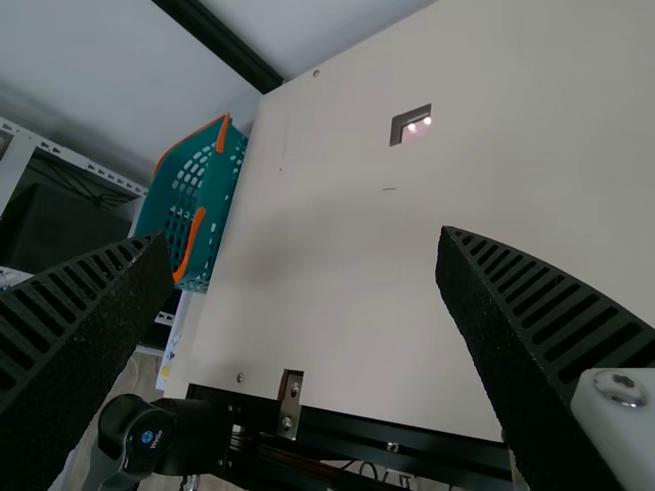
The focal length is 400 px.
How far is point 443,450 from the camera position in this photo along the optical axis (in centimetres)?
37.9

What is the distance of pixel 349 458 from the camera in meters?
0.445

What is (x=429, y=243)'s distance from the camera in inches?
18.41

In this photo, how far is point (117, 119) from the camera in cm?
114.4

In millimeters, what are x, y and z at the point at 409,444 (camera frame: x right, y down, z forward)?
(82, 201, 403)

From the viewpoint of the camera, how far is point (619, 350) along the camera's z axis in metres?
0.071

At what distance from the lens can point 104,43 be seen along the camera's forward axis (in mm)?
874

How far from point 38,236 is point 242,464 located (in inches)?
40.29

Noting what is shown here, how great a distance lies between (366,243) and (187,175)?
2.142ft

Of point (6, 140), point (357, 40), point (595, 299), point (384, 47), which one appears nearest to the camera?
point (595, 299)

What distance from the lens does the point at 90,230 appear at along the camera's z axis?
50.68 inches

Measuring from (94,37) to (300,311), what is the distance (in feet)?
2.549

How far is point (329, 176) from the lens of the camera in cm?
63.2

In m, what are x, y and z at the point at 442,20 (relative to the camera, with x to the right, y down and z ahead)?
(0.170, -0.333, 0.591)

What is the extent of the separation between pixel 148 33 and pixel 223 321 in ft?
2.042

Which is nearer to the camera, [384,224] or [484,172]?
[484,172]

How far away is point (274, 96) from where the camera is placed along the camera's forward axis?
0.846 meters

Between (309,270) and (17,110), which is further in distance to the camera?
(17,110)

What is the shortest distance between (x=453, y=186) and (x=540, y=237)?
12.1cm

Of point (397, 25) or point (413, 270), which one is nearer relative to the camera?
point (413, 270)

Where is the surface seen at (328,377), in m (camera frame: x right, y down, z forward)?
(0.000, 0.163, 0.492)

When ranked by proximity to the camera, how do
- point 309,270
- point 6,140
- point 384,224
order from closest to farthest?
point 384,224 < point 309,270 < point 6,140

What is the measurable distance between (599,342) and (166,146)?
4.402 ft
